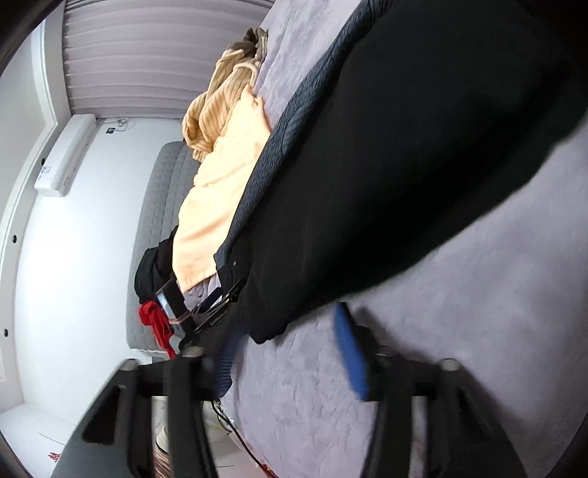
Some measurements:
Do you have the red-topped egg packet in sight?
Nope

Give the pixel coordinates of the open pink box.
No open pink box in view, so I can't say.

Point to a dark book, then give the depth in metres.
There isn't a dark book in this view.

